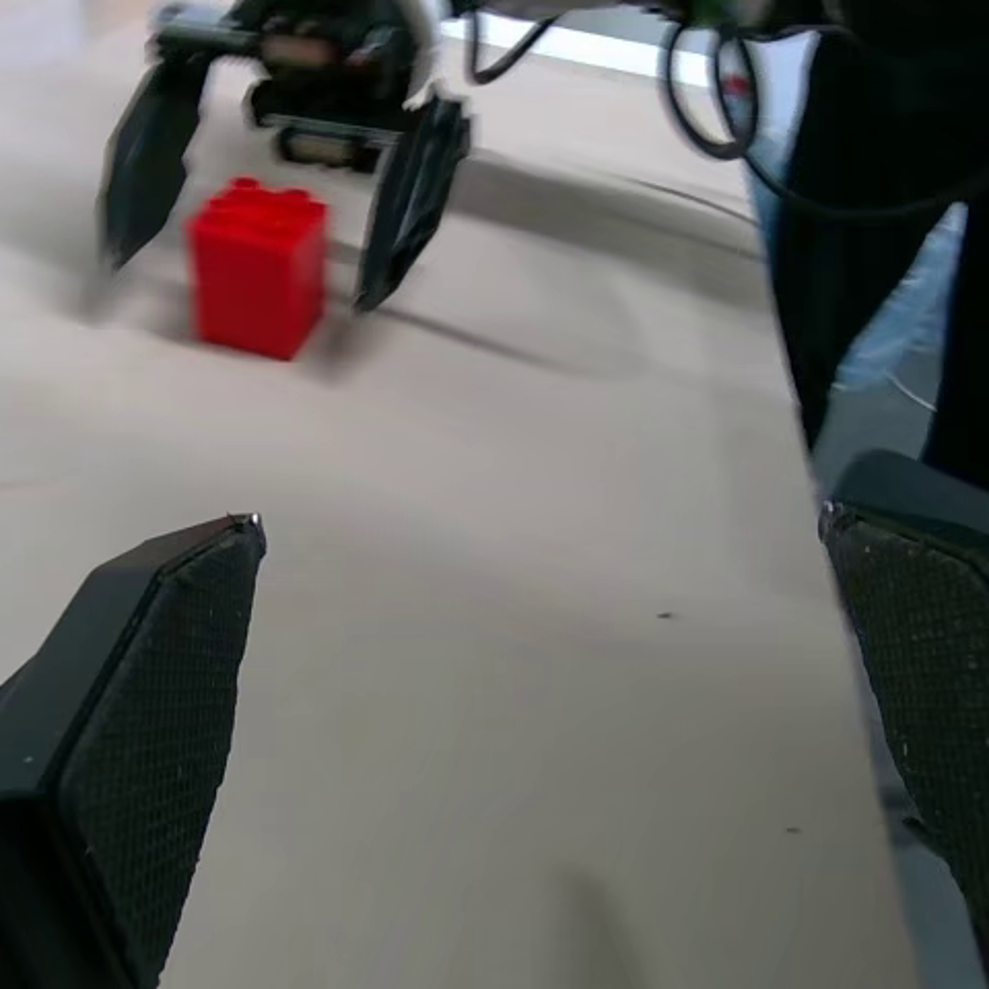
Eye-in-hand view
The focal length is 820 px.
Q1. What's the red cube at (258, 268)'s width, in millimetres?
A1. 37 mm

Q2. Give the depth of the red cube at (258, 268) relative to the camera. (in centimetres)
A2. 22.0 cm

